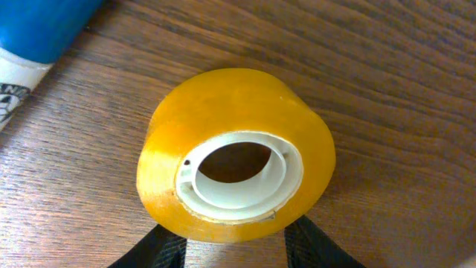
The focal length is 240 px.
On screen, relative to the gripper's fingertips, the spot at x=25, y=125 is higher.
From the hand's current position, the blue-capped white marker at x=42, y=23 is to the left.
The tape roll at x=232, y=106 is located 55 millimeters from the end effector's fingertips.
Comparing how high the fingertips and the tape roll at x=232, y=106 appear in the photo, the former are lower.
